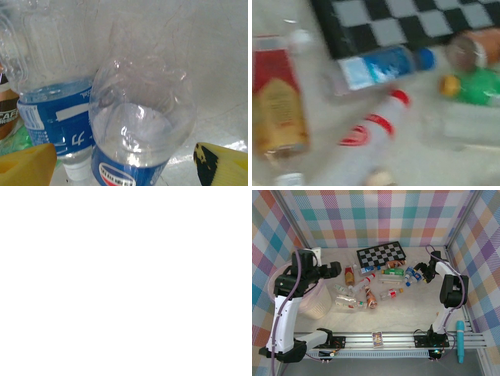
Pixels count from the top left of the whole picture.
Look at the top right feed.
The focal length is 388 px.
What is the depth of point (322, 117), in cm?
50.5
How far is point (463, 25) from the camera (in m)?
0.580
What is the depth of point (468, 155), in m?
0.540
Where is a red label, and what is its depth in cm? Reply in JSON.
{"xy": [274, 99], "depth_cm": 43.1}
